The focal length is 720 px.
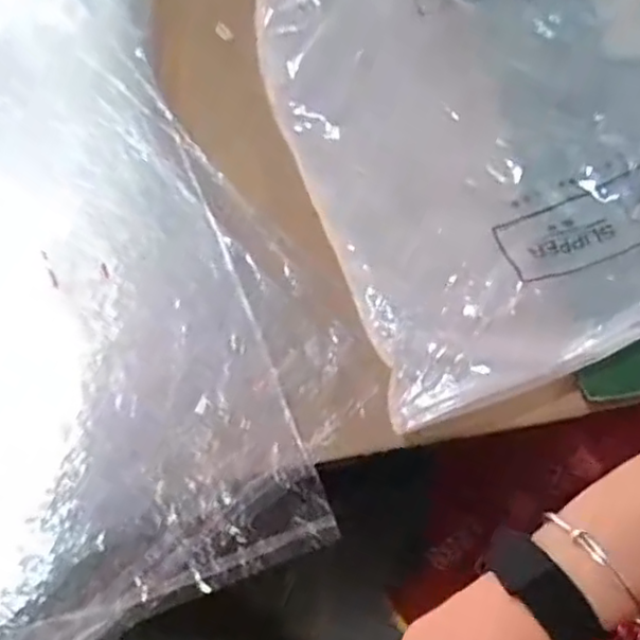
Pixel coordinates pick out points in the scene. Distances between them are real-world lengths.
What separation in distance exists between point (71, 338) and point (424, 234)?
0.732ft

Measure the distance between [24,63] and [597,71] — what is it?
382 millimetres

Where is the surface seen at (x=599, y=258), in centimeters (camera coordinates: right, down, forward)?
(17.9, -3.7, 45.5)

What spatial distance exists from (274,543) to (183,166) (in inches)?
9.41

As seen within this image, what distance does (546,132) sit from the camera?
511mm

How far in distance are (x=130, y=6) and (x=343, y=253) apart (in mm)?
231

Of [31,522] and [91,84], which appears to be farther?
[91,84]

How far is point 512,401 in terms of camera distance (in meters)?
0.415

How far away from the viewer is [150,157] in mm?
477

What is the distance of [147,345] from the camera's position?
0.420 m

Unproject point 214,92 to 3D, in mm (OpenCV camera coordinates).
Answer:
(-74, -162, 583)

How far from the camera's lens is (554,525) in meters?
0.294

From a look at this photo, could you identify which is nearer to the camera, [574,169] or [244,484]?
[244,484]

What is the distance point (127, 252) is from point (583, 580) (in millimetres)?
312

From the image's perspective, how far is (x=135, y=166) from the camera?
18.64 inches

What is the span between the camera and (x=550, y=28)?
21.86 inches

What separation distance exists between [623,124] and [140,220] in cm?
32.5

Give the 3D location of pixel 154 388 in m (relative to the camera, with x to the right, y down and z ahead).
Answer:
(-0.091, 0.041, 0.413)

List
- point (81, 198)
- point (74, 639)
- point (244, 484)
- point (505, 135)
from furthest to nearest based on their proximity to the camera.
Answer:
1. point (505, 135)
2. point (81, 198)
3. point (244, 484)
4. point (74, 639)

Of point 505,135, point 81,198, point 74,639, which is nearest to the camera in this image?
point 74,639

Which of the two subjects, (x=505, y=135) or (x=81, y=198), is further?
(x=505, y=135)

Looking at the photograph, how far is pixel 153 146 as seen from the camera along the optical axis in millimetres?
481

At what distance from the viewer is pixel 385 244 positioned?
466 mm
